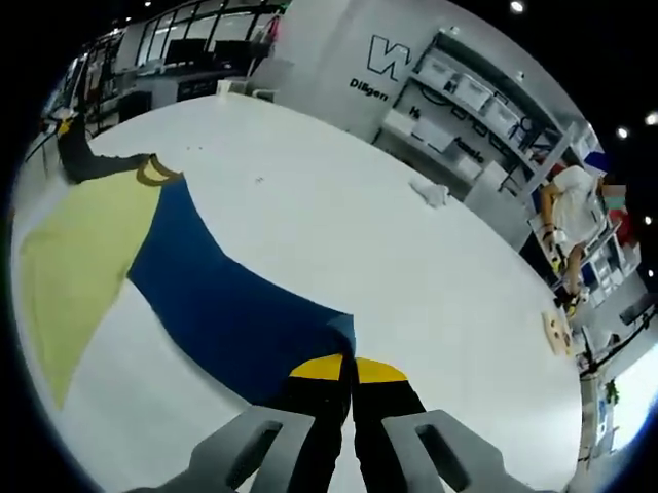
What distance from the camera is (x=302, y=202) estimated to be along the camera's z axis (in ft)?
1.28

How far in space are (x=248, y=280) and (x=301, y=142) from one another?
0.50 m

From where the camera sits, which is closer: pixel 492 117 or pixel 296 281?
pixel 296 281

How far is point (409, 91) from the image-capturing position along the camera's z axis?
5.727 feet

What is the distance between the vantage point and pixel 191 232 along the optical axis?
25.4cm

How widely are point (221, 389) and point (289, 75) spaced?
259.8 centimetres

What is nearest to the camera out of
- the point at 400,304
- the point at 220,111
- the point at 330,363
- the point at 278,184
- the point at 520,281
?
the point at 330,363

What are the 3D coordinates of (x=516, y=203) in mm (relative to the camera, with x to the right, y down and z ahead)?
(1534, -459, 1403)

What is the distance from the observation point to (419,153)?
6.929 feet

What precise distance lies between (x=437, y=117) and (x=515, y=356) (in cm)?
236.8

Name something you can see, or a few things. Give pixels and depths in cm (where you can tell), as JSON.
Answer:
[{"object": "collar", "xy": [151, 171]}, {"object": "crumpled white cloth", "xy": [429, 192], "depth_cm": 64.6}, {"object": "person", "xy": [565, 221]}, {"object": "blue sleeve", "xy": [221, 308], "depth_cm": 21.1}]

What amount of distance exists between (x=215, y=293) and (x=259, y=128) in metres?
0.55

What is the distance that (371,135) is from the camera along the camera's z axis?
2206 millimetres

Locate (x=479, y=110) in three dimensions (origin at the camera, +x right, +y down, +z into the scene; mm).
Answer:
(1148, -1212, 1221)

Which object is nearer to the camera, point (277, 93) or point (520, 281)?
point (520, 281)

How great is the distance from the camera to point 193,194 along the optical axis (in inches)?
11.78

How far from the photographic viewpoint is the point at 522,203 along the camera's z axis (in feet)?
4.88

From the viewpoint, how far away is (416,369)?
26.3 centimetres
